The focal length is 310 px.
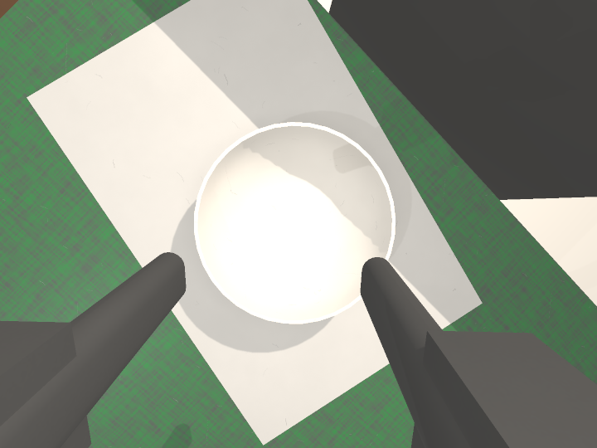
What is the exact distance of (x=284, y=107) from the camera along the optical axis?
283mm

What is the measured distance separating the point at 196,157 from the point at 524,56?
624mm

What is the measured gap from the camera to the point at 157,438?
11.49 inches

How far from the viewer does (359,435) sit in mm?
306

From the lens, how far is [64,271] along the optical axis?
278 millimetres

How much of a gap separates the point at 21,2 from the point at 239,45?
0.613 feet

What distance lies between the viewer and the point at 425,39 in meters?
0.699

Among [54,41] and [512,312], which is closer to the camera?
[54,41]

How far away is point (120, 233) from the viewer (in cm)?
27.9

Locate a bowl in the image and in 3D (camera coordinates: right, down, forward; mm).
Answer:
[293,221], at (-5, -2, 285)

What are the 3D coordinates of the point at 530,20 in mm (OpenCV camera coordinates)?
(381, -335, 503)

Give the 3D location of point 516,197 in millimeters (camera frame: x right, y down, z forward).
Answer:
(634, -78, 888)

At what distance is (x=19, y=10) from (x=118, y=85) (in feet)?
0.329

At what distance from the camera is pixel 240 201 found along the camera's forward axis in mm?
276

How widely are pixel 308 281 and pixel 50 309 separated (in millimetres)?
237

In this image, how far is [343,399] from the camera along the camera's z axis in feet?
0.993

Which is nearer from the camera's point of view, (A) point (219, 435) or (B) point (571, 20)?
(A) point (219, 435)

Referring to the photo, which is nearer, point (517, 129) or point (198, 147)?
point (198, 147)
